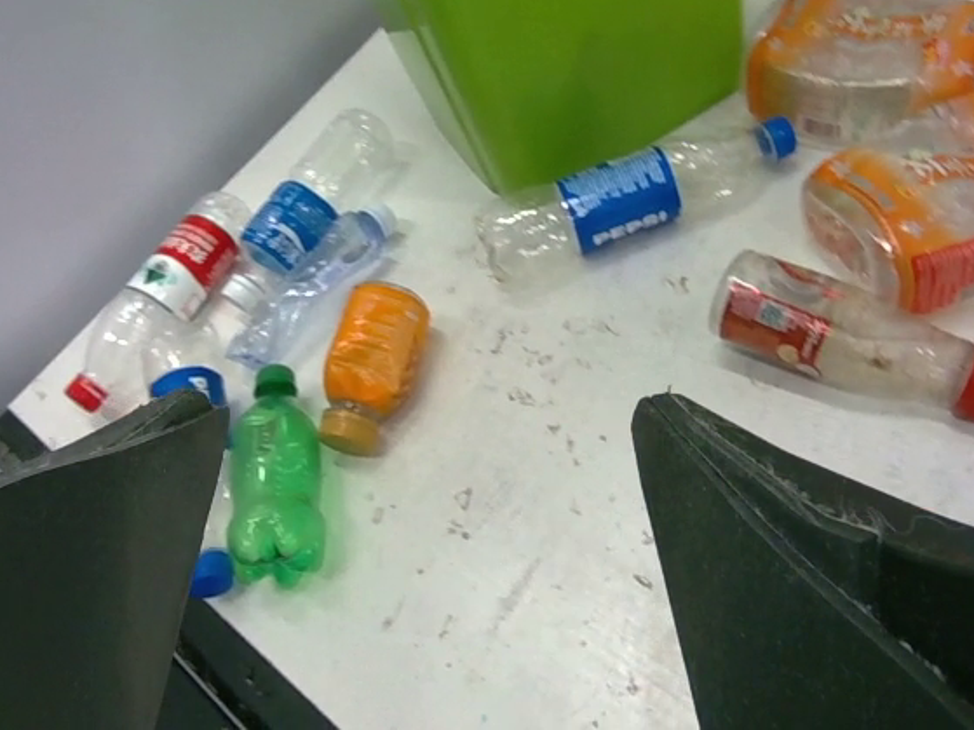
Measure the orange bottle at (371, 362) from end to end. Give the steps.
Physical size: about 12.1 cm
Endpoints: (341, 451), (398, 287)
Size in pixels = sqrt((398 - 341)^2 + (451 - 287)^2) = 174 px
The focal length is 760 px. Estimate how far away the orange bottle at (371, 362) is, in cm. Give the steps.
Distance = focal length * physical size / size in pixels = 760 * 12.1 / 174 = 52.9 cm
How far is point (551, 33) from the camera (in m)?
0.52
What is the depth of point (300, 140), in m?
0.83
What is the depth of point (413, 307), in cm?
54.4
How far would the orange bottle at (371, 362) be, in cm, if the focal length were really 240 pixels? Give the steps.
Distance = focal length * physical size / size in pixels = 240 * 12.1 / 174 = 16.7 cm
